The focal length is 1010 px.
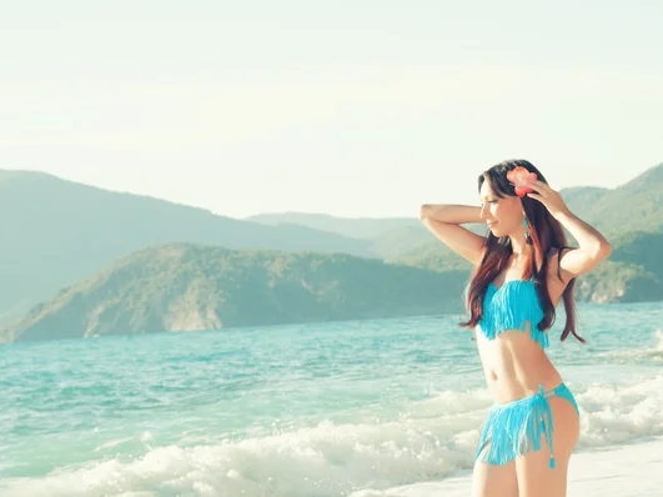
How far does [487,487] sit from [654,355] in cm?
2428

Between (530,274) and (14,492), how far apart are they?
9759mm

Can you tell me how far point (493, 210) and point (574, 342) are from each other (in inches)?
1234

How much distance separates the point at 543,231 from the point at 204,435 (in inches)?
499

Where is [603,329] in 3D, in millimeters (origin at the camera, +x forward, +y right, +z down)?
(46821, 12641, 3740)

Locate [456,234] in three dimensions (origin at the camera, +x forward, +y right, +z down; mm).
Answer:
(4131, 511, -59)

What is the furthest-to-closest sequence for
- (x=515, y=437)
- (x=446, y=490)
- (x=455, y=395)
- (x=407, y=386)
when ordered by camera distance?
(x=407, y=386) > (x=455, y=395) > (x=446, y=490) > (x=515, y=437)

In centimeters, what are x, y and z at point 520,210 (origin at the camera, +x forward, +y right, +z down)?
(378, 71, -14)

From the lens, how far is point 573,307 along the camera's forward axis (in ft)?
13.1

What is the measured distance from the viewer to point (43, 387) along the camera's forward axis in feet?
114

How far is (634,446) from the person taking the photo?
11477 millimetres

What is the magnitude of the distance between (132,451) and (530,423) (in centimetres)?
1198

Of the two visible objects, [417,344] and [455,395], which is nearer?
[455,395]

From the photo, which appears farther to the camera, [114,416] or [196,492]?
[114,416]

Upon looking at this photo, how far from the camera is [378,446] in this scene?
11.8 m

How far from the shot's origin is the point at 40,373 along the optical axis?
4365 cm

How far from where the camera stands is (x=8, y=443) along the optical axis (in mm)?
17728

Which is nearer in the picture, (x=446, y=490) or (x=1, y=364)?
(x=446, y=490)

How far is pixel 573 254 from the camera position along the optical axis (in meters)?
3.60

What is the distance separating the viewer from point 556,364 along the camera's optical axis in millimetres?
24336

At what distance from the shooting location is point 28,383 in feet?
123

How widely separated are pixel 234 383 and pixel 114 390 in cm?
496

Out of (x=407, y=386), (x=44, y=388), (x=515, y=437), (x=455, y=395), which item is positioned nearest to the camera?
(x=515, y=437)
